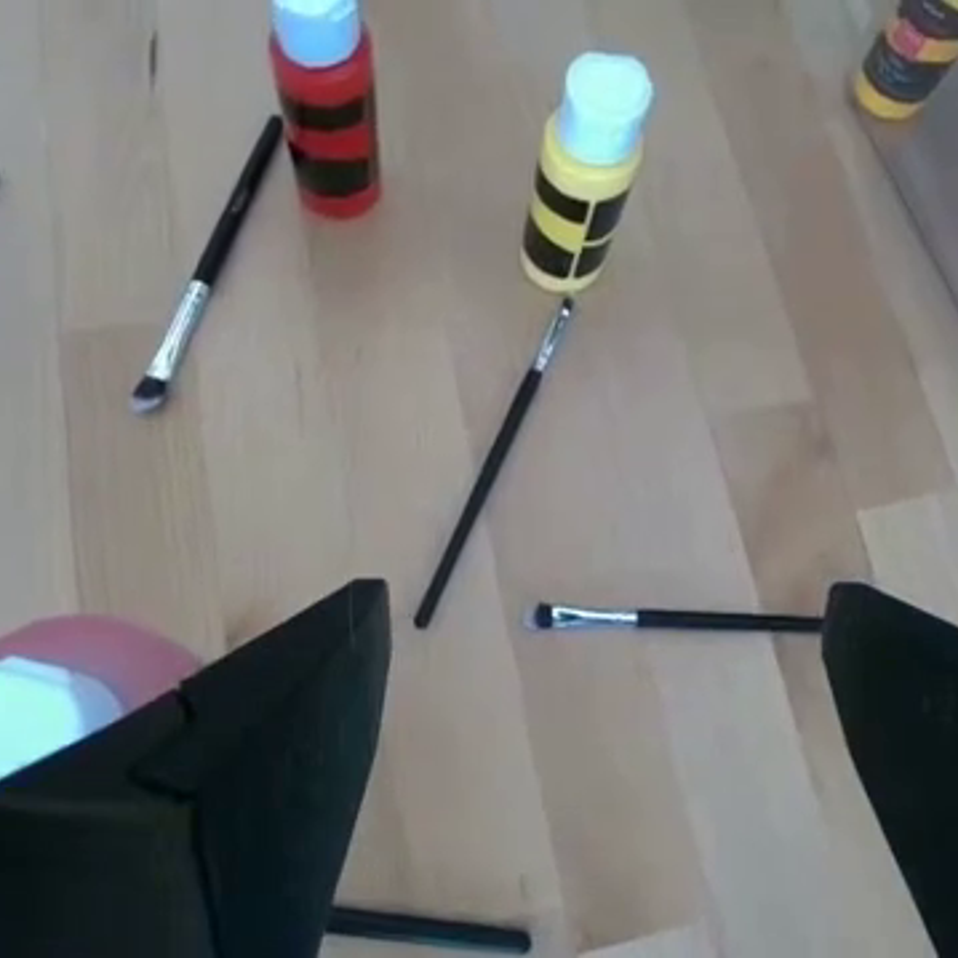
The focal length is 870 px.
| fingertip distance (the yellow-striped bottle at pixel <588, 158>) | 20.3cm |
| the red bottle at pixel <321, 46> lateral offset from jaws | 7.7cm to the left |
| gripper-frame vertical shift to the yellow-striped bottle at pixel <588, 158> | 5.2cm up |
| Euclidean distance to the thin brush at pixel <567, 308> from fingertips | 25.0cm |
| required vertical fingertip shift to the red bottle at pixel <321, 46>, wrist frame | 8.5cm up |
